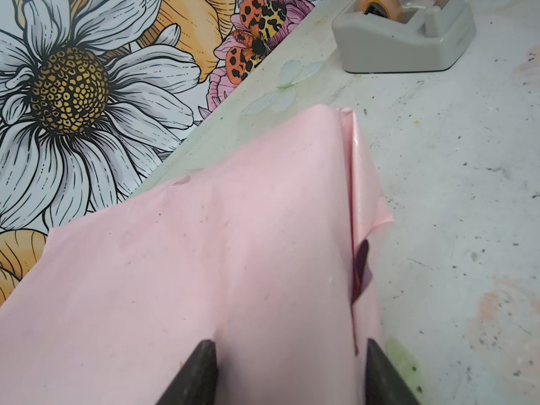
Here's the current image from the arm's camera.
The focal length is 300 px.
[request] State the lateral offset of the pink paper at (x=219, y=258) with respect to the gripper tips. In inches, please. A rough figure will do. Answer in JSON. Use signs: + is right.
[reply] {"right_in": -1}
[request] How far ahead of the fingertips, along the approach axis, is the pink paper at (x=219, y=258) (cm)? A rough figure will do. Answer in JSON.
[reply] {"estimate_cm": 3}
